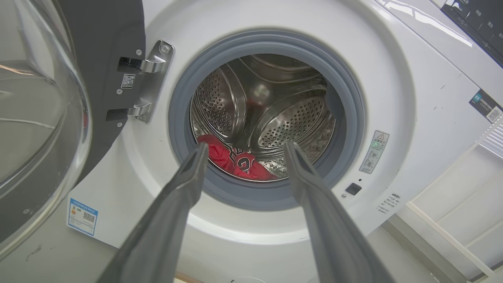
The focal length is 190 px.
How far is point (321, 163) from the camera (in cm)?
40.7
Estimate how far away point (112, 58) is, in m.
0.218
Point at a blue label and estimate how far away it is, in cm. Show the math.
Pixel: (83, 215)
Opposite edges: (68, 211), (95, 223)
Size in pixels = sqrt((95 - 68)^2 + (223 - 211)^2) = 30 px
Actual size ≈ 7.1 cm
Distance = focal length * actual size / size in pixels = 190 * 7.1 / 30 = 45.0 cm
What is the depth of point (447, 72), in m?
0.265
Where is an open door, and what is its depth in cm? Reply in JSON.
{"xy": [35, 117], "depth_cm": 18.9}
